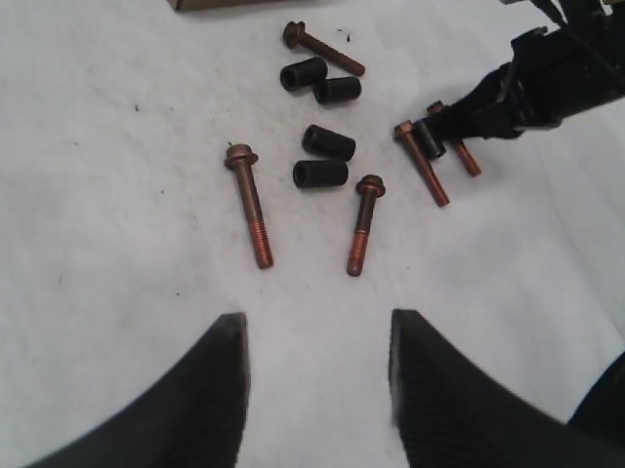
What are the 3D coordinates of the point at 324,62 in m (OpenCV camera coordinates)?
(0.008, -0.111, 0.356)

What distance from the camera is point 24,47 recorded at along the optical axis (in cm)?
25.1

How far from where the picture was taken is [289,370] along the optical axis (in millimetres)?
252

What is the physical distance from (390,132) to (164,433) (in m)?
0.344

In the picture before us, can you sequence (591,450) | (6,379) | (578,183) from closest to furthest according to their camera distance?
1. (591,450)
2. (6,379)
3. (578,183)

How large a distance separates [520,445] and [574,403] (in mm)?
360

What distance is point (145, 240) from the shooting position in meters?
0.241

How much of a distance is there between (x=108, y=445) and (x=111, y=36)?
0.888ft

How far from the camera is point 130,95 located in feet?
0.894

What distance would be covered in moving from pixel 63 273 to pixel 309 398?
5.24 inches

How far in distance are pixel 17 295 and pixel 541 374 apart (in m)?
0.338

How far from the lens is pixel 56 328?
20.4 cm

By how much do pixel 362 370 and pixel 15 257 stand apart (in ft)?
0.603

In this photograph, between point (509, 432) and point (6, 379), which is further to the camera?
point (6, 379)

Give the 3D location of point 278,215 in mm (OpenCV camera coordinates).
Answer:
(-21, 2, 292)

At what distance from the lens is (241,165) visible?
278mm

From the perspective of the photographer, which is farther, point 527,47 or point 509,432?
point 527,47

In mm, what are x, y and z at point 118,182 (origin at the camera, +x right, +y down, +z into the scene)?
(-99, -15, 246)

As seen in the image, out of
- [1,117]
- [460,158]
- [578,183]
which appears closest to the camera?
[1,117]

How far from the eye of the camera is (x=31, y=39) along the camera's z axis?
255mm

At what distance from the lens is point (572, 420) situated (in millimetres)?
353

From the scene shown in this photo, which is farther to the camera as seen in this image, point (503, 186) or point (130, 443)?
point (503, 186)

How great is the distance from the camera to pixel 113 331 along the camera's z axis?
0.705ft
